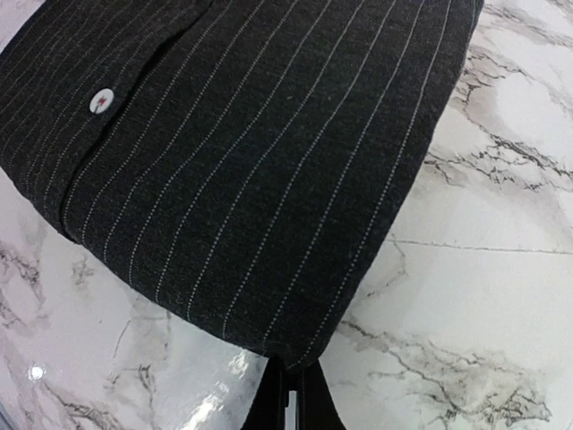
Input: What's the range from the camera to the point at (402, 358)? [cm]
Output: about 10.7 cm
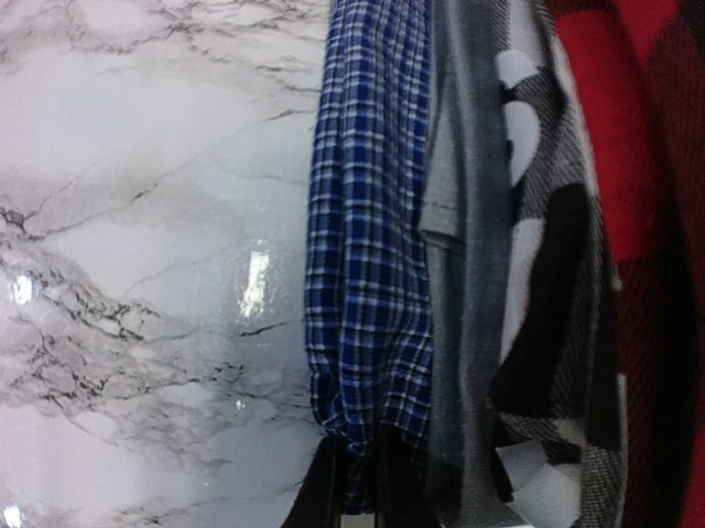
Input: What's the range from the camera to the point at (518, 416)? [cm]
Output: about 5.2 cm
